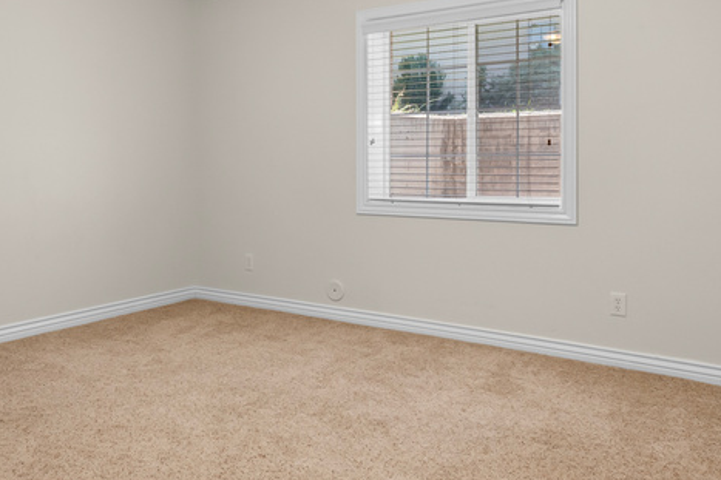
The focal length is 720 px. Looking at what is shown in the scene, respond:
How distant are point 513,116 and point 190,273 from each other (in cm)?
280

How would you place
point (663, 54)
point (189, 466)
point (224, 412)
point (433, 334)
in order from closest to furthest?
point (189, 466), point (224, 412), point (663, 54), point (433, 334)

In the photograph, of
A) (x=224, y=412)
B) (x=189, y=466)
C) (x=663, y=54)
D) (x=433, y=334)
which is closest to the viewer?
(x=189, y=466)

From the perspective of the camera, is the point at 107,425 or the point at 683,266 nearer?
the point at 107,425

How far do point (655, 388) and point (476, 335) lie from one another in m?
1.06

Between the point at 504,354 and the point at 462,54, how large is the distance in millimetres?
1841

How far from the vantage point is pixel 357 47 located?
4918mm

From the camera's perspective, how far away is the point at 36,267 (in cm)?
446

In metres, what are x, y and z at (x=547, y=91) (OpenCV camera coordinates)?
(1.08, -0.89, 4.44)

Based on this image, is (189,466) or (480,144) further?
(480,144)

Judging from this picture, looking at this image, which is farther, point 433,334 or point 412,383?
point 433,334

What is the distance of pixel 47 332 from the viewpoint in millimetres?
4517

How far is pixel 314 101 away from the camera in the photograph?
5.14 m

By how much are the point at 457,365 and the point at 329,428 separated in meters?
1.23

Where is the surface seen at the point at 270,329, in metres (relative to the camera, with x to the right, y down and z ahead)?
(-0.62, 0.58, 4.85)

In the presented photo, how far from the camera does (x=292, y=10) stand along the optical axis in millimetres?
5128

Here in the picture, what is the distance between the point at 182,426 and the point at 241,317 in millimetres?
2095

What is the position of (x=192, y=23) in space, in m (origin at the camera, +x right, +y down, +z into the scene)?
(-1.37, -1.75, 5.55)

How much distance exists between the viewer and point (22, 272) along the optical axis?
437 cm

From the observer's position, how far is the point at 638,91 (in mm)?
4131

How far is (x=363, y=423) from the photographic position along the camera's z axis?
327 cm

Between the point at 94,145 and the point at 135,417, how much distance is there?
2.34 m

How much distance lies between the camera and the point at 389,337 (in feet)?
15.7
